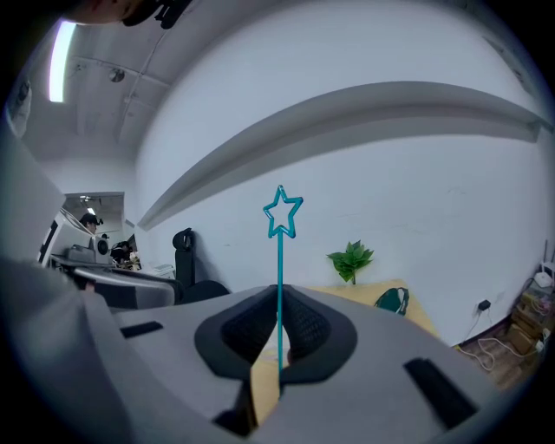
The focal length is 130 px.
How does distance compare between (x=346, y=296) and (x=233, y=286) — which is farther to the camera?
(x=233, y=286)

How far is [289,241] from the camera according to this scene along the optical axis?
629 millimetres

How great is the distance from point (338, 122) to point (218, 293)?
1187 millimetres

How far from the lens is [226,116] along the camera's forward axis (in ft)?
1.739

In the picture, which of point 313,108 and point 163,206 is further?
point 163,206

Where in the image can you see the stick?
(280, 259)

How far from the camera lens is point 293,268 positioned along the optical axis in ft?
2.066

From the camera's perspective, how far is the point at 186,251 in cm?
84.8

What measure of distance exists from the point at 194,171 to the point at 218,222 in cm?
37.2

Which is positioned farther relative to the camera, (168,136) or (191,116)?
(168,136)

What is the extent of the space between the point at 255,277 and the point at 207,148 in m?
0.771

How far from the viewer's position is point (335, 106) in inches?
15.92

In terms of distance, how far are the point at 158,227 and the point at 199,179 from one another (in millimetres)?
1255

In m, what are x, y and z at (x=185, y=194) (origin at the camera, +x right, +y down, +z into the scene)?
(-0.832, -0.223, 1.004)

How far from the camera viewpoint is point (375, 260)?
0.469 meters

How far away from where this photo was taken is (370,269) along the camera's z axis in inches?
18.78

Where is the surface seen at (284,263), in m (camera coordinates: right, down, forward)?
(0.024, 0.221, 0.649)

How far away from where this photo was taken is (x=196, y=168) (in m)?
0.702
